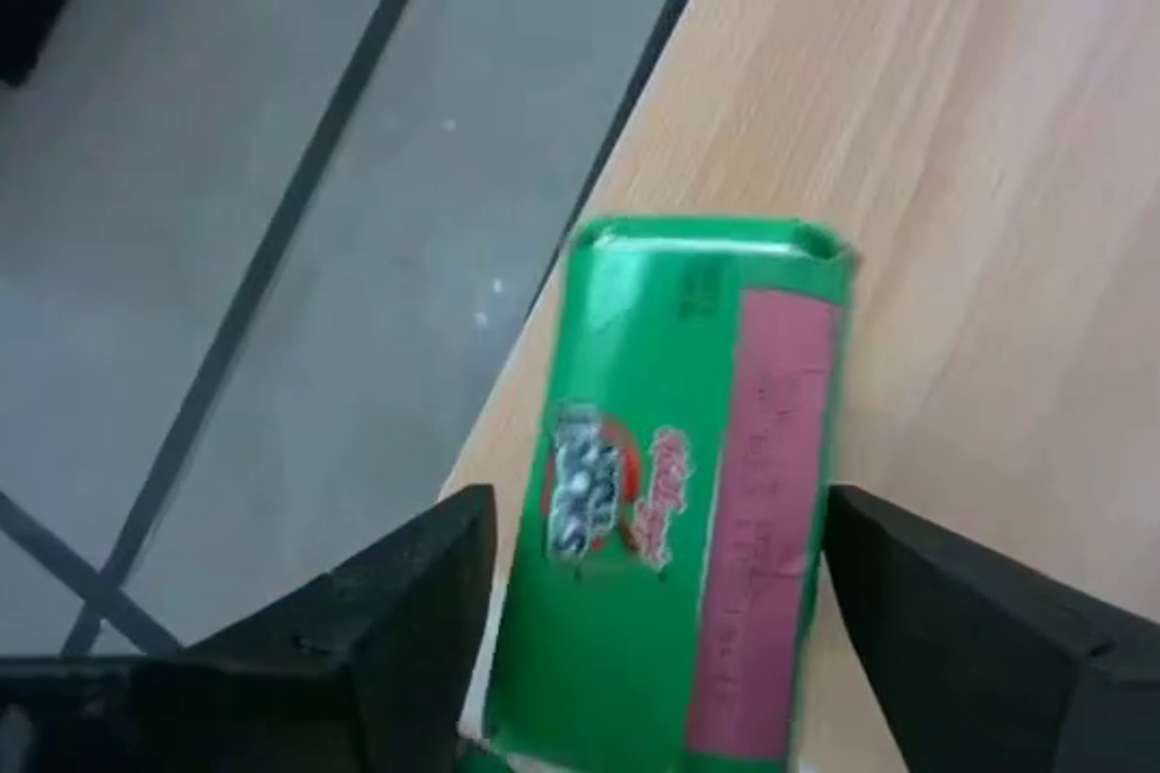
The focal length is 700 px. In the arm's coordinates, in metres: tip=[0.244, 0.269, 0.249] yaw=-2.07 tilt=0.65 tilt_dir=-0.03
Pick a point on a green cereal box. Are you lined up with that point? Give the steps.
Green cereal box: at (692, 565)
Going straight down, the gripper lands at: (663, 515)
Gap right in the image: about 0.009 m
Gap up in the image: about -0.008 m
Image right, in the arm's axes = (cos(yaw), sin(yaw)) = (cos(-2.07), sin(-2.07)) = (-0.479, -0.878)
Image up, in the arm's axes = (-sin(yaw), cos(yaw)) = (0.878, -0.479)
Move = gap right * image right + gap up * image up = 0.009 * (-0.479, -0.878) + (-0.008) * (0.878, -0.479) = (-0.011, -0.004) m
Target = tip + move = (0.244, 0.269) + (-0.011, -0.004) = (0.233, 0.265) m
Distance to move = sqrt((-0.011)^2 + (-0.004)^2) = 0.012 m
Lined up (within 0.02 m)? 0.012 < 0.02, so yes
